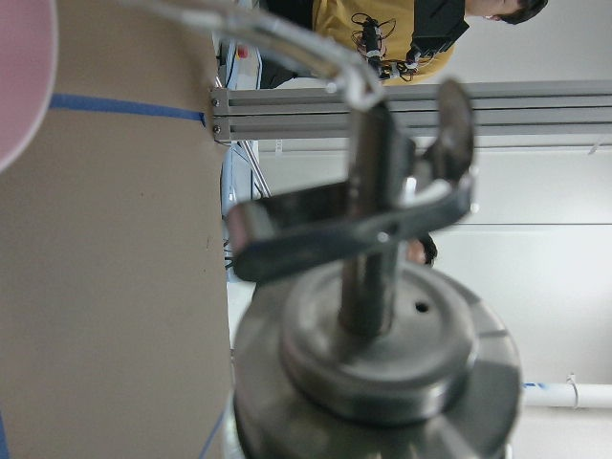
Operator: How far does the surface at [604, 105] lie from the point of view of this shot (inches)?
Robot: 21.1
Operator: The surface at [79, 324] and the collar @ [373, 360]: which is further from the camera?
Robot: surface at [79, 324]
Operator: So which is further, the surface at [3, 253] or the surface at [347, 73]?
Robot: surface at [3, 253]
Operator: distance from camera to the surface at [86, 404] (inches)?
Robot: 12.4
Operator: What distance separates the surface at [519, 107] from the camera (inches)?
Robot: 21.3
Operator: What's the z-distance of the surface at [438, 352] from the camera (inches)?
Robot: 5.4
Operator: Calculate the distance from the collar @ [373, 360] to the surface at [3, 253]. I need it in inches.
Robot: 8.4
